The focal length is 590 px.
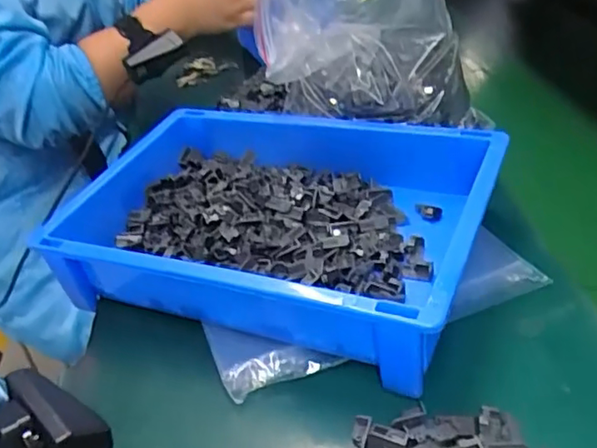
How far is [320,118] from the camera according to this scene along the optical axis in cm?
51.1

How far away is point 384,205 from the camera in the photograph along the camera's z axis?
48.0 centimetres

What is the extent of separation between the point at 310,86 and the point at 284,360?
0.257 metres

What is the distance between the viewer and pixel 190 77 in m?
0.821

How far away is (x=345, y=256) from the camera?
16.83 inches

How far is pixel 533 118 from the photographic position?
67.3cm

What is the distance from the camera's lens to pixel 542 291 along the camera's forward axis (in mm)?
403

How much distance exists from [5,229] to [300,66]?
48.8 centimetres

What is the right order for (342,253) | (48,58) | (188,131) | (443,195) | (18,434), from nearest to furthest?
(18,434), (342,253), (443,195), (188,131), (48,58)

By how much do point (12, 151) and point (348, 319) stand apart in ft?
2.037

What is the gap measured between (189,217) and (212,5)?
41.9 centimetres

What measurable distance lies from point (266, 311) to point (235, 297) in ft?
0.070

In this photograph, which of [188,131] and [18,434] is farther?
[188,131]

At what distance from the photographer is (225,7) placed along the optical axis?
2.487ft

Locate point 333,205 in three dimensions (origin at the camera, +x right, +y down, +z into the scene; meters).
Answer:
(0.028, -0.015, 0.471)

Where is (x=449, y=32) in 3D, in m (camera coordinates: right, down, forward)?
(0.121, -0.153, 0.481)

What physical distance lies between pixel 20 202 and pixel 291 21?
1.519 feet

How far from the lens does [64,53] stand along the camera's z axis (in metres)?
0.664

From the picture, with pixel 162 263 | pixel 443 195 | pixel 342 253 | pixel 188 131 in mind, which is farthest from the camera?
pixel 188 131

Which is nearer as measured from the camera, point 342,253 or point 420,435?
point 420,435

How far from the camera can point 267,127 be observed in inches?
20.96

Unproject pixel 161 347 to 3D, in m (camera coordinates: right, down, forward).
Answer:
(-0.099, 0.089, 0.424)

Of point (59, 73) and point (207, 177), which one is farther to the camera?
point (59, 73)
